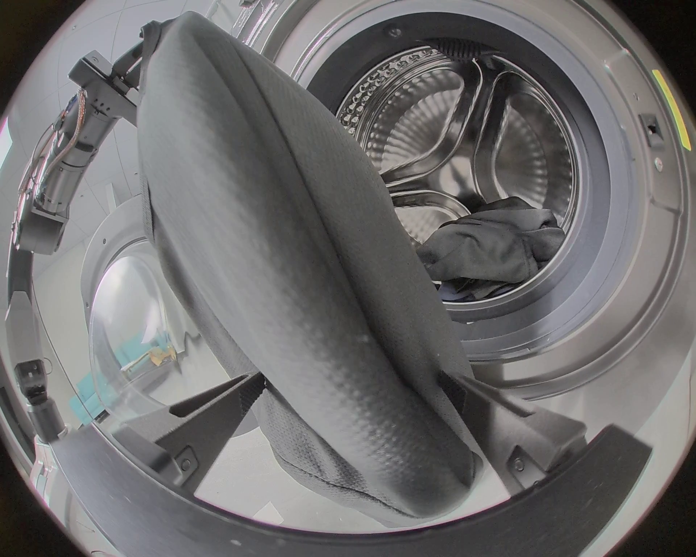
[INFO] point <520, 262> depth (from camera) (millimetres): 172
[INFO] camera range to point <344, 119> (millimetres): 324
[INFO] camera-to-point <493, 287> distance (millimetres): 193
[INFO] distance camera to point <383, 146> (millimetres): 390
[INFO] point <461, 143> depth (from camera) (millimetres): 271
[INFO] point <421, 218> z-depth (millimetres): 402
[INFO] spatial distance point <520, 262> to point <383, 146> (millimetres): 385
